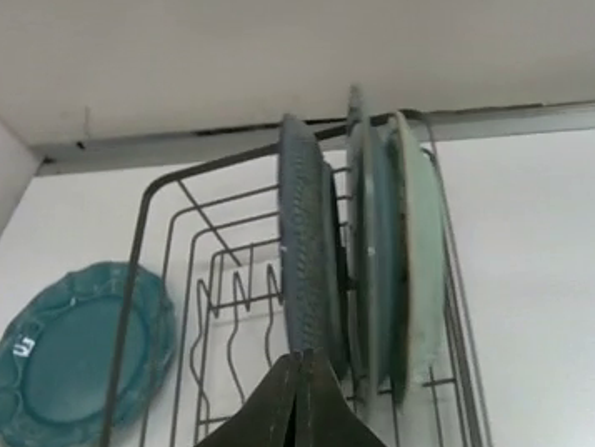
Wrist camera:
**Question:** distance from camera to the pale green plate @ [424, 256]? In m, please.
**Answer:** Roughly 0.355 m from the viewpoint.

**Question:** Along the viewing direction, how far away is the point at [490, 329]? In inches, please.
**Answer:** Somewhere near 19.6 in.

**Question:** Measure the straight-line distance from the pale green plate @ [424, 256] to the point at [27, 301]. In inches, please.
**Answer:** ~20.1 in

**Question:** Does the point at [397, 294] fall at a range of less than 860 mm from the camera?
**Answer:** yep

